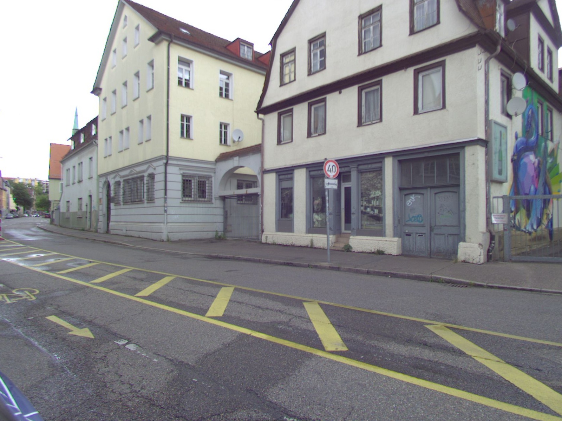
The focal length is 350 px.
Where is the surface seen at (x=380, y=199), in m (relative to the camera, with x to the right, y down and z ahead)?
(3.73, -0.39, 13.12)

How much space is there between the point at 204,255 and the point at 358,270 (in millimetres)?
6462

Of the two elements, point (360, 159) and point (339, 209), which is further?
point (339, 209)

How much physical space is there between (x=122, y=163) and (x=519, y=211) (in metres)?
22.1

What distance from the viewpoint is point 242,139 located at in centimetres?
2148

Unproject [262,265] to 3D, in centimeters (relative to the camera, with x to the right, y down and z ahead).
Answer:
(-59, 171, 1127)

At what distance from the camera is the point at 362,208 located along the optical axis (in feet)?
44.9

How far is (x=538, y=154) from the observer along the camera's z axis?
14.5m

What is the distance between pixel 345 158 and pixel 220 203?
961 centimetres

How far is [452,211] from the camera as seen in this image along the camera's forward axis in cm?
1127

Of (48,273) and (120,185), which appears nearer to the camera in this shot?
(48,273)

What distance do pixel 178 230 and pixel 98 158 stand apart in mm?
12847

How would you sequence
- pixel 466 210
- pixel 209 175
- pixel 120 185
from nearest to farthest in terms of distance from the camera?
pixel 466 210 → pixel 209 175 → pixel 120 185

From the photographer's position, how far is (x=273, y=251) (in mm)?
14305

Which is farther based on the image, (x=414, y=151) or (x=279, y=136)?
(x=279, y=136)

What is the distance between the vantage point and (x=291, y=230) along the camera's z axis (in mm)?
16199

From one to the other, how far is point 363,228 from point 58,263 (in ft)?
34.6

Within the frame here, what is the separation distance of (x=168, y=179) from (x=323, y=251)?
9988 millimetres

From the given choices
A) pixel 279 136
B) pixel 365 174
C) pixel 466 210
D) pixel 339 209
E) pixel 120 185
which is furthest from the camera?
pixel 120 185

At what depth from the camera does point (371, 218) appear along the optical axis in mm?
13449

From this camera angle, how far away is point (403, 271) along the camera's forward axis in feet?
30.7

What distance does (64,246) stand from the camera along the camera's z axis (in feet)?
58.2

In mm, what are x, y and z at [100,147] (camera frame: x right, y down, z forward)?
(-13918, -4699, 26955)
